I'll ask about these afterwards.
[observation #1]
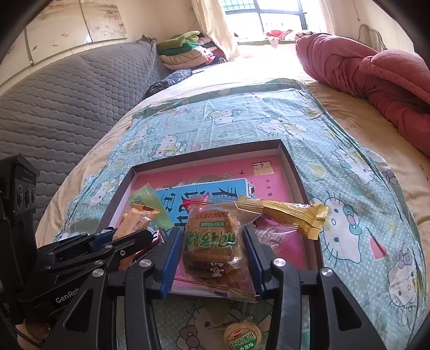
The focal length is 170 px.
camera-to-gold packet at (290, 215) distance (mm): 144
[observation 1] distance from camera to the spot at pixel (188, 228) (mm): 115
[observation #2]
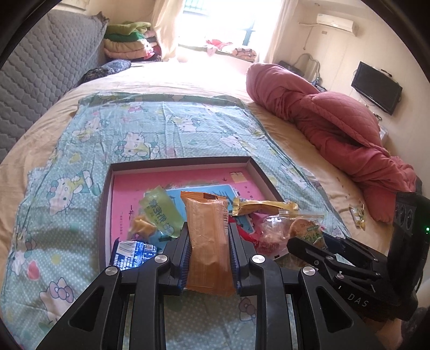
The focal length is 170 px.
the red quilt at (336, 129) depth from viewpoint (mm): 557
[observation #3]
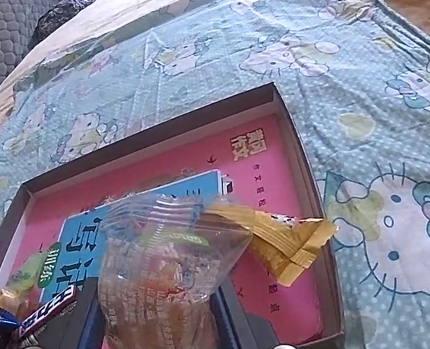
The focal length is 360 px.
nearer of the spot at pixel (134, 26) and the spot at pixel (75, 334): spot at pixel (75, 334)
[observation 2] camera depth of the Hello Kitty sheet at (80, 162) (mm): 278
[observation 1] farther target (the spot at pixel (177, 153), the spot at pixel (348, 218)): spot at pixel (177, 153)
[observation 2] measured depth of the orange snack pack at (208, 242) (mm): 98
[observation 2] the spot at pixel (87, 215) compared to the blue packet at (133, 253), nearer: blue packet at (133, 253)
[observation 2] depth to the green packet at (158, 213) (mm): 222
